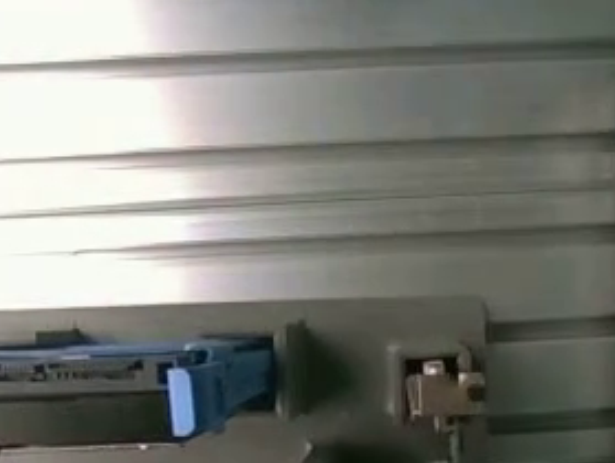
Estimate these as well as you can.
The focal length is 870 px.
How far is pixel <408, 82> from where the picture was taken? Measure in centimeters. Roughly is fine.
38 cm
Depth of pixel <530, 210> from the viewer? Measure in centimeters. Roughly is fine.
37 cm
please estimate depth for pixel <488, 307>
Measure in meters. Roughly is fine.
0.36 m
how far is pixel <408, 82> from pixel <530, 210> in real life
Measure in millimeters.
75 mm
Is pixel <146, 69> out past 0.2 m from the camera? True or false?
true
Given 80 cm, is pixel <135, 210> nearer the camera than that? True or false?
true
